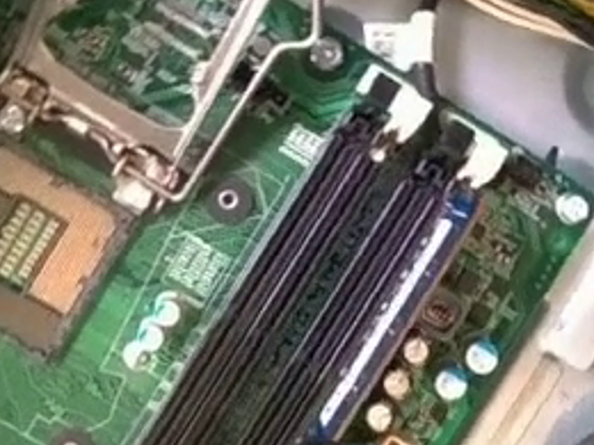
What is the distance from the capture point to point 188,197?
0.732 feet

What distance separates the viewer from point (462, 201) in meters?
0.21

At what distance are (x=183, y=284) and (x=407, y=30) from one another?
3.33 inches

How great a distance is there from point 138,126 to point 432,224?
7.4 centimetres

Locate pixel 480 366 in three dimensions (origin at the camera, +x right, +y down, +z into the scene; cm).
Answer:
(4.4, 3.5, 22.1)

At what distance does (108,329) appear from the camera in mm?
225

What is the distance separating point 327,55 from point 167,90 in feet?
0.13

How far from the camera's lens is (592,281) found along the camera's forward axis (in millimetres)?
236

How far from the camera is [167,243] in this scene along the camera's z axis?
0.734 feet

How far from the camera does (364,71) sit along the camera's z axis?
0.731ft

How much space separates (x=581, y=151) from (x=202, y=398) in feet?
0.38

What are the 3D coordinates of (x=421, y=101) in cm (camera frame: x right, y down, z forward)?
(2.8, -2.8, 20.5)

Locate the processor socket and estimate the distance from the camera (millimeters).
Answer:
(149, 23), 219 millimeters

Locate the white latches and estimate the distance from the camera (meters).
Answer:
(407, 110), 0.206 meters

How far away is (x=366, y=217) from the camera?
8.67 inches

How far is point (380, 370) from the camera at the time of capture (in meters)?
0.21
